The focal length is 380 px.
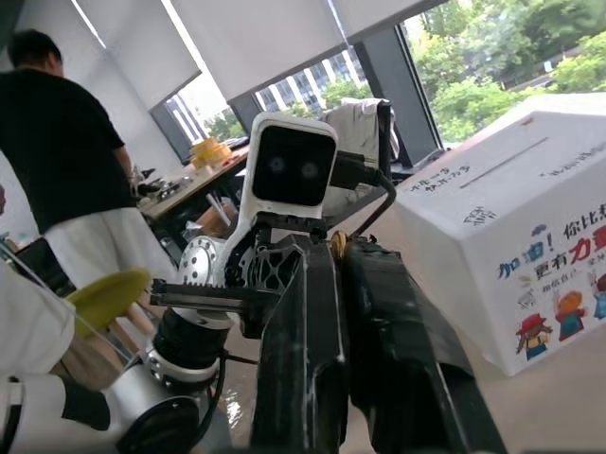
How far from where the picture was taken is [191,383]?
1.049ft

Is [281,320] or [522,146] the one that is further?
[522,146]

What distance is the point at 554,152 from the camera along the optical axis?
10.38 inches

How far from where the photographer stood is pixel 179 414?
0.313 meters

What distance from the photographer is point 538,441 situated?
25.6cm

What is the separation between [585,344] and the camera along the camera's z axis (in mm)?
287

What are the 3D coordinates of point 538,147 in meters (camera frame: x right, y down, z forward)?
(0.183, -0.061, 0.280)

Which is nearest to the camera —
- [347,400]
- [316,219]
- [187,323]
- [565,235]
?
[347,400]

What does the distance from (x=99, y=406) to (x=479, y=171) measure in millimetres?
360

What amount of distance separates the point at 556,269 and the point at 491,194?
0.222ft

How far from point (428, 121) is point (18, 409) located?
126.2cm

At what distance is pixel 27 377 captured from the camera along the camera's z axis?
281mm

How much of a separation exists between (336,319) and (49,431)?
0.984 feet

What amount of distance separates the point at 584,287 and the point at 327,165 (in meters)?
0.213

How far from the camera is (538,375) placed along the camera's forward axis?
0.944 ft

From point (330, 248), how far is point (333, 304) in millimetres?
29

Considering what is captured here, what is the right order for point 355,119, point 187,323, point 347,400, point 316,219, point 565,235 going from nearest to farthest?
point 347,400 < point 316,219 < point 565,235 < point 187,323 < point 355,119

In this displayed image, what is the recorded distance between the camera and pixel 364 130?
3.428 ft

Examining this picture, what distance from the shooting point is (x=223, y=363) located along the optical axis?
1.227 ft

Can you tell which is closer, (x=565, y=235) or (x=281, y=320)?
(x=281, y=320)

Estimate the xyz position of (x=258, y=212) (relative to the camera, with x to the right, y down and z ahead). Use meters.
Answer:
(-0.021, -0.008, 0.196)

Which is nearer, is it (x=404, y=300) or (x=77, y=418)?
(x=404, y=300)

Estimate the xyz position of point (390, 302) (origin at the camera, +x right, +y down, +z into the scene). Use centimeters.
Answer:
(1.6, 1.3, 6.5)
